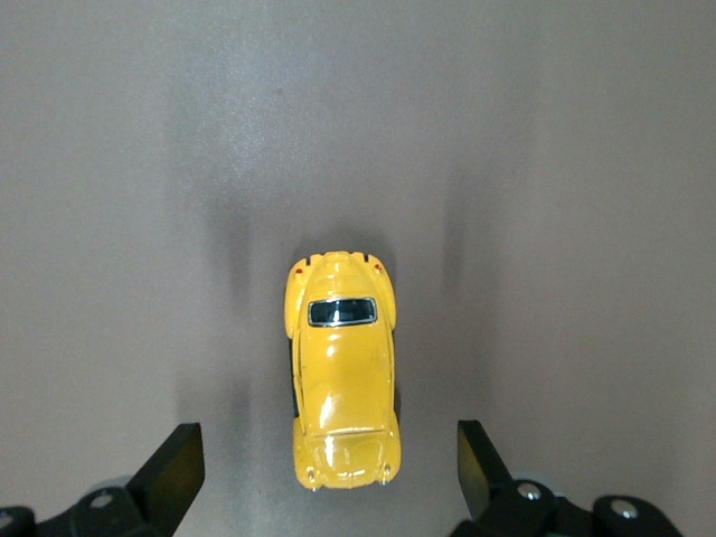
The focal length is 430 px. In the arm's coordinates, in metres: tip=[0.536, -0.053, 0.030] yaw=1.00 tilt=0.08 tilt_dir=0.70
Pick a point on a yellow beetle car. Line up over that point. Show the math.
Yellow beetle car: at (341, 375)
Going straight down, the gripper lands at: (331, 411)
Error right in the image ≈ 0.005 m
Error up in the image ≈ 0.015 m
Image right, in the arm's axes = (cos(yaw), sin(yaw)) = (cos(1.00), sin(1.00)) = (0.540, 0.841)
Image up, in the arm's axes = (-sin(yaw), cos(yaw)) = (-0.841, 0.540)
Move = error right × image right + error up × image up = 0.005 × (0.540, 0.841) + 0.015 × (-0.841, 0.540) = (-0.010, 0.012) m
New position = tip + move = (0.536, -0.053) + (-0.010, 0.012) = (0.526, -0.041) m
Distance to move = √((-0.010)² + 0.012²) = 0.016 m
Lined up before the move (within 0.02 m)? 0.016 < 0.02, so yes
